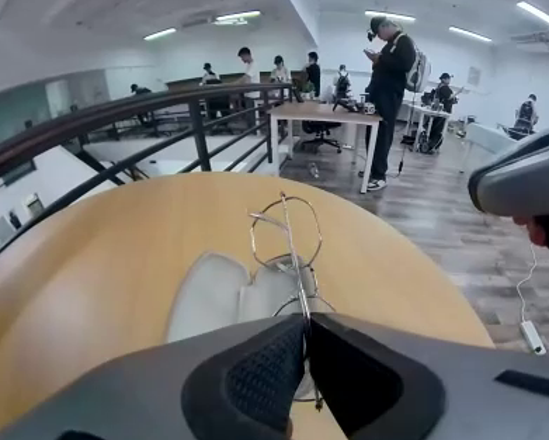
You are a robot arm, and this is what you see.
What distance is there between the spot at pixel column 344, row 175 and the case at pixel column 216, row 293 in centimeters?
236.9 centimetres.
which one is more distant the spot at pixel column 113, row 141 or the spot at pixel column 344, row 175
The spot at pixel column 113, row 141.
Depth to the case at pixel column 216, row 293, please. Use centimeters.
23.6 centimetres.
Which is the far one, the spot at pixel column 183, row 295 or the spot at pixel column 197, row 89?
The spot at pixel column 197, row 89.
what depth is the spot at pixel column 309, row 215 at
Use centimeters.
40.1 centimetres.
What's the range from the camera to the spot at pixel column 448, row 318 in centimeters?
20.2 centimetres.
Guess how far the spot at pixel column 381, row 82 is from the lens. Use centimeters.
157.8 centimetres.
